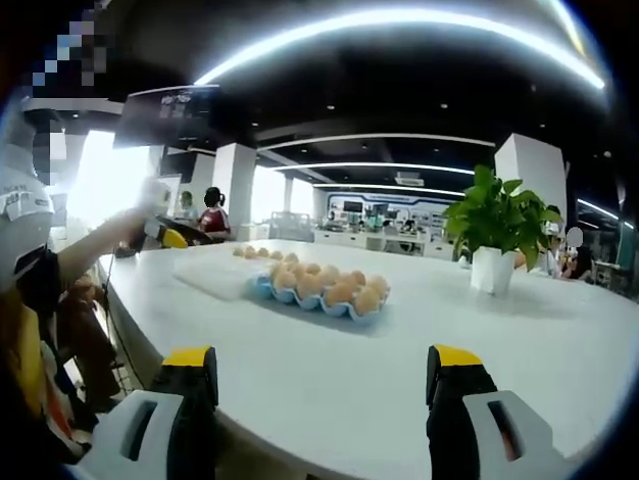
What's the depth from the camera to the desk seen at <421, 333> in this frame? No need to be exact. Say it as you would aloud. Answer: one foot
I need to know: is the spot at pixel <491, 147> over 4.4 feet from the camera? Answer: yes
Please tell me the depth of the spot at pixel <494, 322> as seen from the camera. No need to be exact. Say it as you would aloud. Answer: one foot
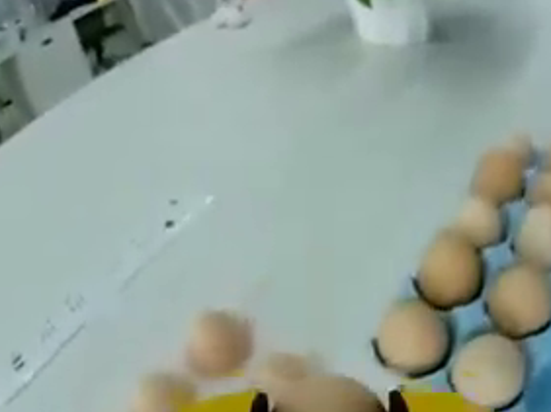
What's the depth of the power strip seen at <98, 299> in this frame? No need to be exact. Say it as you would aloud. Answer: one foot
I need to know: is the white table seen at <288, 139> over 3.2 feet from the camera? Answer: no
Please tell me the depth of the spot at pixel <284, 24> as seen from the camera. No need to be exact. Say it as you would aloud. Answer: three feet
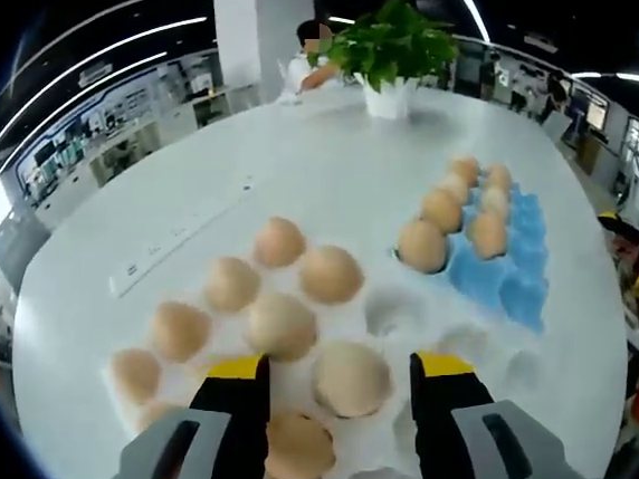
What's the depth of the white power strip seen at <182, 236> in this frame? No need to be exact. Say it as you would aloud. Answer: one foot
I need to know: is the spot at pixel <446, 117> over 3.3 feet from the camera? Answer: no
